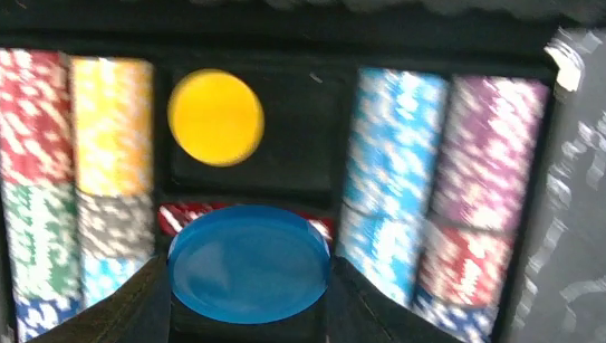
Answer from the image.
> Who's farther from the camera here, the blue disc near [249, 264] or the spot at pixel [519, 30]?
spot at pixel [519, 30]
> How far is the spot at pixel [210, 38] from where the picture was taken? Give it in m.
0.236
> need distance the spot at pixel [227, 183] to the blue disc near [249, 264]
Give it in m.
0.140
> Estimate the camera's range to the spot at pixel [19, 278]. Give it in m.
0.252
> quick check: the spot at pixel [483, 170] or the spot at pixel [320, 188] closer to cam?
spot at pixel [483, 170]
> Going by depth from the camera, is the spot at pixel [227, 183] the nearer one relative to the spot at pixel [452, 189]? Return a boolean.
False
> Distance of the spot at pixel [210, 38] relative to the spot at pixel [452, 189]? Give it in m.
0.137
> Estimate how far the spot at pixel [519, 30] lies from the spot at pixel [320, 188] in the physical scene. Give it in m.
0.120
